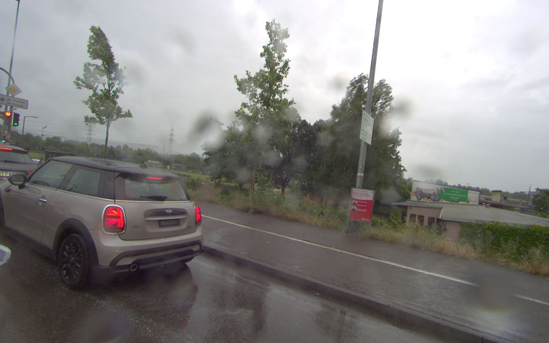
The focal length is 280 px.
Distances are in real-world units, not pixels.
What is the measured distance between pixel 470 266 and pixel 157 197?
6336 mm

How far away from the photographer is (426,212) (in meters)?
34.4

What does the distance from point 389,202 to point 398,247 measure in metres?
50.9

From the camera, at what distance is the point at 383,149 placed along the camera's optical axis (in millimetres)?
36437

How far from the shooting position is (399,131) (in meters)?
32.2

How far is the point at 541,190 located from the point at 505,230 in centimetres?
7851

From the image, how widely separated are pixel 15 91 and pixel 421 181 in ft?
179

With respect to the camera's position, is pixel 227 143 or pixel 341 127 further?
pixel 227 143

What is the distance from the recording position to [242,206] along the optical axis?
9741mm

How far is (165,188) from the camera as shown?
12.9 feet

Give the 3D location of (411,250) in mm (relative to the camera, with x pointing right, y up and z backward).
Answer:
(3304, -1667, -6867)

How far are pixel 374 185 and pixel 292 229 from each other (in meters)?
29.9

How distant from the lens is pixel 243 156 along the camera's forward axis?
4643 cm

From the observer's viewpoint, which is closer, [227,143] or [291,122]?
[291,122]

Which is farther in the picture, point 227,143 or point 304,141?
point 227,143

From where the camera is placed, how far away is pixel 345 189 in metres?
34.0

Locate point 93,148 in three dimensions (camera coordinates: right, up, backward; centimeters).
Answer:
(-1383, 222, -2140)

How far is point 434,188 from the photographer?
50056 mm

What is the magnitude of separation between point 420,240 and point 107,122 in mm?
17656

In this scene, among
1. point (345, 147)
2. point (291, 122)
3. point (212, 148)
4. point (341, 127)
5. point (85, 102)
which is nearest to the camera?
point (291, 122)

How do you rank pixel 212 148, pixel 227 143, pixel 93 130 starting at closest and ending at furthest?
pixel 93 130, pixel 212 148, pixel 227 143

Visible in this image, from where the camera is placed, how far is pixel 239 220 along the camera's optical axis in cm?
807

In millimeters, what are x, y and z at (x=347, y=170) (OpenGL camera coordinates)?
(8405, 977, -32957)
